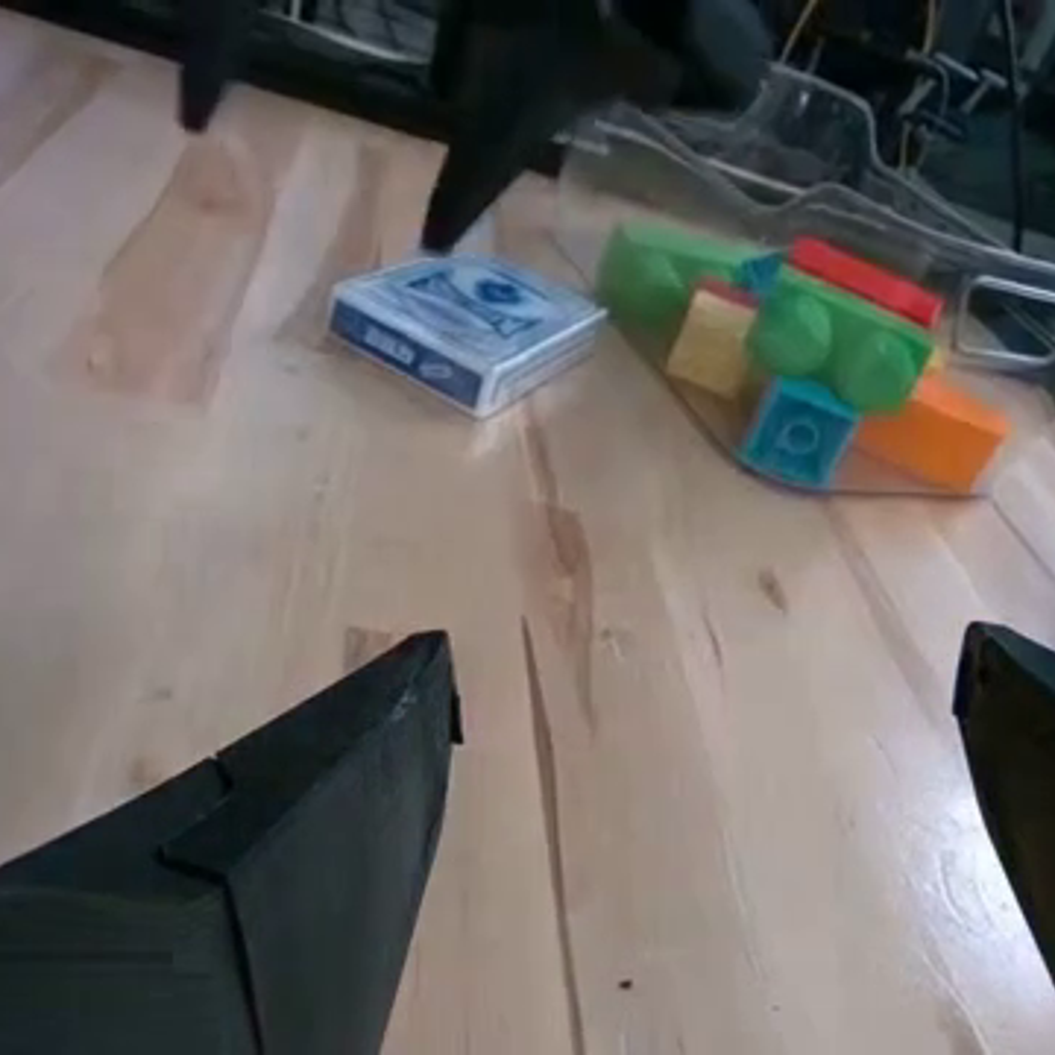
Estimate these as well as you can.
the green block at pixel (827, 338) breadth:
3 centimeters
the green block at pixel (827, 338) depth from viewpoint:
34 centimeters
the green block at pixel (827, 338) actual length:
6 centimeters
